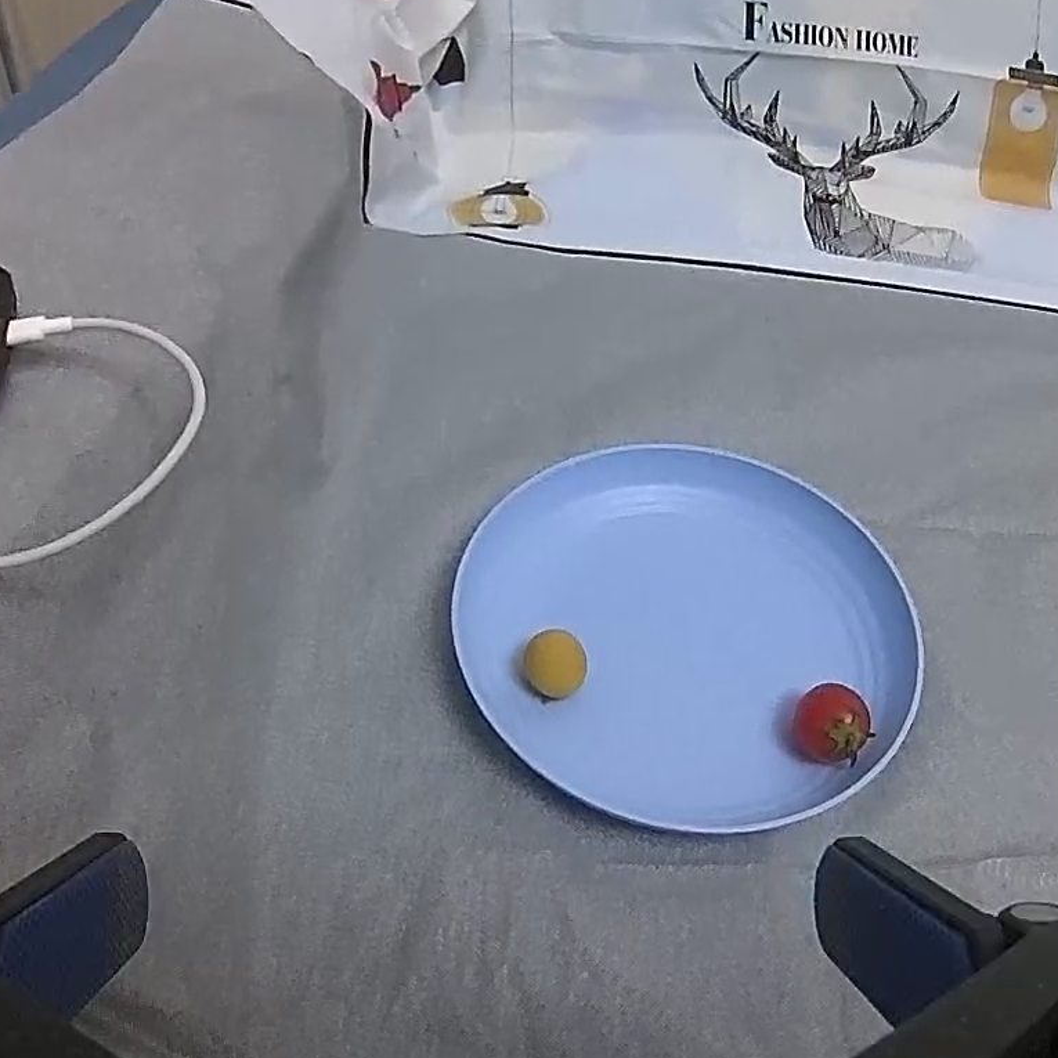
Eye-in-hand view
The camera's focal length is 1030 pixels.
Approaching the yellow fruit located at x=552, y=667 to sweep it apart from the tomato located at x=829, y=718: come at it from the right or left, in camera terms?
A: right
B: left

A

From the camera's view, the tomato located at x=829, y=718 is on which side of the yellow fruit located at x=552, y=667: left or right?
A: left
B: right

B

